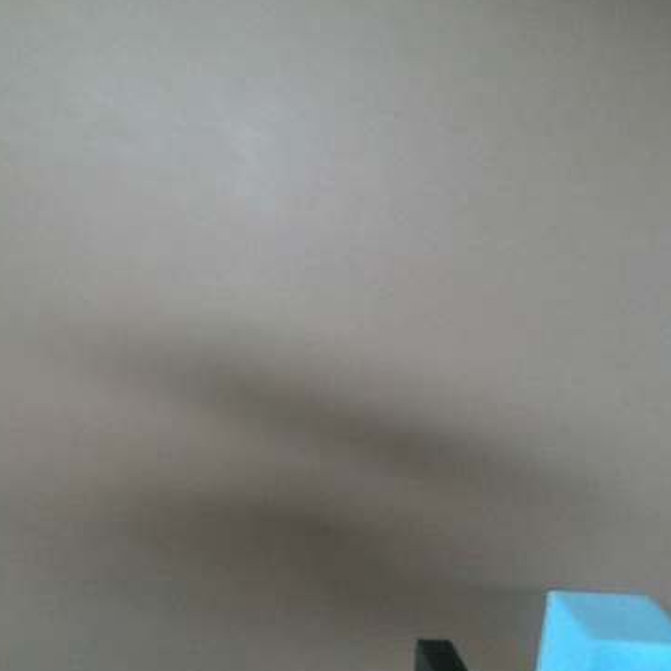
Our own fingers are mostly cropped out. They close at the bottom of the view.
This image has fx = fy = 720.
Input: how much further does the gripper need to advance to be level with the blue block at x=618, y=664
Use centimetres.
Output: 21.0cm
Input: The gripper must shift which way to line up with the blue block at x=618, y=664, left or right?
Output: right
